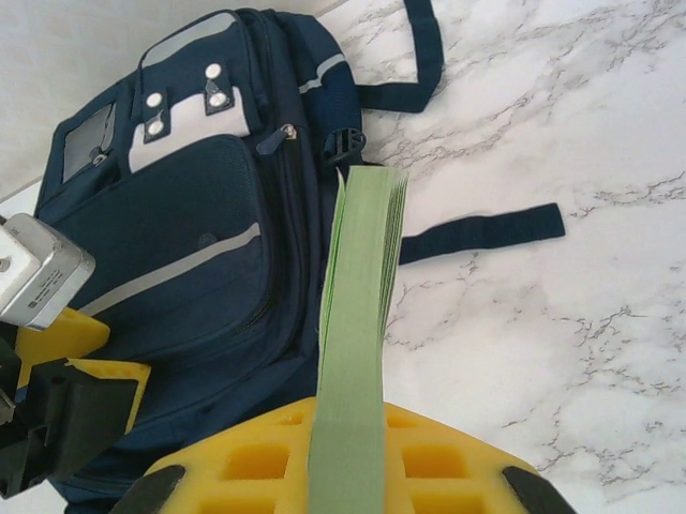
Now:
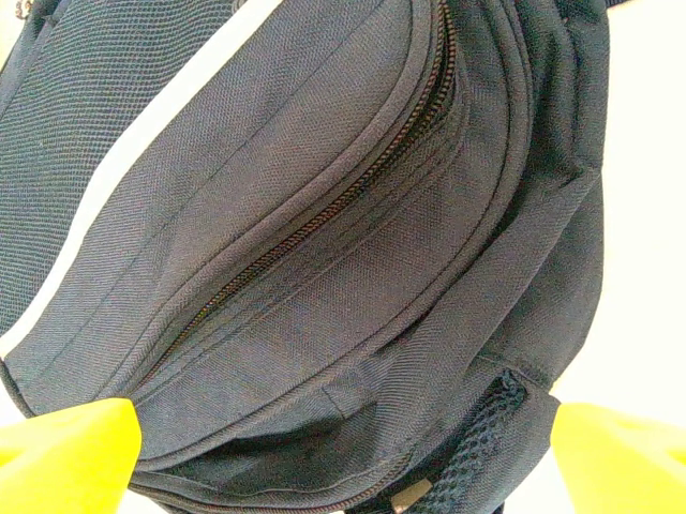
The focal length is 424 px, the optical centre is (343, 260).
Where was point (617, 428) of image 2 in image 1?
on the gripper
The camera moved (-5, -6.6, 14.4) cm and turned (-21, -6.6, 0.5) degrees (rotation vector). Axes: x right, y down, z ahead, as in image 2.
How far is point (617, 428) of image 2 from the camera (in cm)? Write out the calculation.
Same point in image 1: it moves with the camera, so can't triangulate
Depth by eye ~ 7.5 cm
